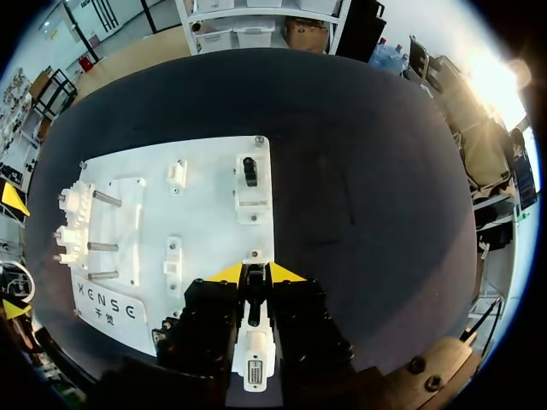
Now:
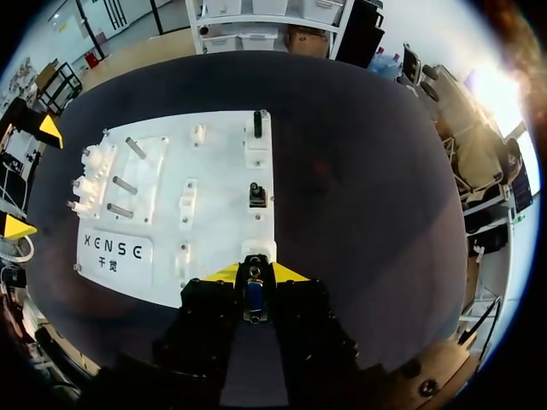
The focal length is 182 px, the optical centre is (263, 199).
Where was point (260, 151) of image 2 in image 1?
[255, 206]
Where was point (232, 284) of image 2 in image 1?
on the gripper
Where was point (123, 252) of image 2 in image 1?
[116, 309]
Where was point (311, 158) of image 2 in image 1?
[323, 201]
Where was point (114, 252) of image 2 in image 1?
[108, 307]
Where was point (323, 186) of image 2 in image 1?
[337, 239]
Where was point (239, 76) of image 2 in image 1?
[229, 85]
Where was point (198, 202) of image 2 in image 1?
[185, 267]
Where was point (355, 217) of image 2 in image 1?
[371, 272]
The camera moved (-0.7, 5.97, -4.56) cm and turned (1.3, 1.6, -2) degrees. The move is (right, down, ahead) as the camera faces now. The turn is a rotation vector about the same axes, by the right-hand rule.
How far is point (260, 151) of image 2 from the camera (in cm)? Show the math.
Match in image 1: (255, 206)
Lens distortion: small
Corrected for the turn = (255, 206) rotated by (-1.3, -1.6, 2) degrees = (250, 210)
Shift in y = 210 - 151 = 59 px
Pixels from centre = 210 - 199 = 11 px
Depth = (focal length * move down - pixels from centre * move ahead) / shift = (182 * 5.97 - 11 * (-4.56)) / 59 = (1086.54 - (-50.16)) / 59 = 1136.7 / 59 = 19.3 cm
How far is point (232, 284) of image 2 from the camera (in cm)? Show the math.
Match in image 1: it moves with the camera, so can't triangulate
Depth by eye ~ 7.6 cm
